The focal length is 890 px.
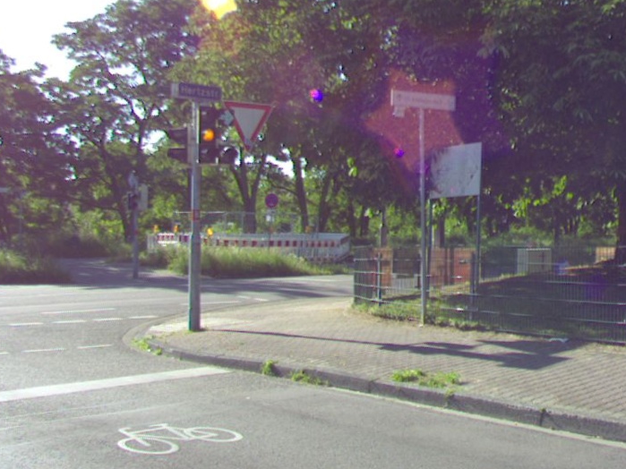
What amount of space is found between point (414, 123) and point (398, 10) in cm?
174

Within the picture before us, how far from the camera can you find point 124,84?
49.5 metres

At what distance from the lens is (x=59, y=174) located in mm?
52835

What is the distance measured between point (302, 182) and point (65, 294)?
1594 inches

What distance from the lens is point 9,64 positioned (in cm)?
5750

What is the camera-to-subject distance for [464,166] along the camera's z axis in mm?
13424

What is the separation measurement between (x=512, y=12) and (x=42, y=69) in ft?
157

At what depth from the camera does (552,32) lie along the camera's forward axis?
11.6 m

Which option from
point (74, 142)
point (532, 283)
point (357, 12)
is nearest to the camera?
point (532, 283)

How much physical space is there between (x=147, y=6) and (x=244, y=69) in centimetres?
3869

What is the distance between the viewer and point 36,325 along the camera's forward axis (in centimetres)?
1303

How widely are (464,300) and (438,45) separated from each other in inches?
147

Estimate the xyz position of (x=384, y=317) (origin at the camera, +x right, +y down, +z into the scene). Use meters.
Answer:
(0.91, 1.00, 11.17)

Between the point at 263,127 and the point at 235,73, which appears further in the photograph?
the point at 263,127

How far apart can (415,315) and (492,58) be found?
248 inches

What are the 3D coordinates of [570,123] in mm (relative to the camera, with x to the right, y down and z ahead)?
(3953, -1647, 13228)

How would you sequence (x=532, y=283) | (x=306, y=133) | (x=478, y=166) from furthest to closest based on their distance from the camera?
(x=306, y=133) → (x=478, y=166) → (x=532, y=283)

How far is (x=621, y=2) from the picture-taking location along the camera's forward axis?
1079 centimetres

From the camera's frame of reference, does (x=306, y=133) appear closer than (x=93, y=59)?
Yes

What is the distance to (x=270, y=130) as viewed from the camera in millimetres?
15839

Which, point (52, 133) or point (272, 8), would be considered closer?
point (272, 8)

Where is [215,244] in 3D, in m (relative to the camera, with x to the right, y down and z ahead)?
(-3.29, 0.33, 32.78)

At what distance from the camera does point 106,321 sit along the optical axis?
13.8 metres
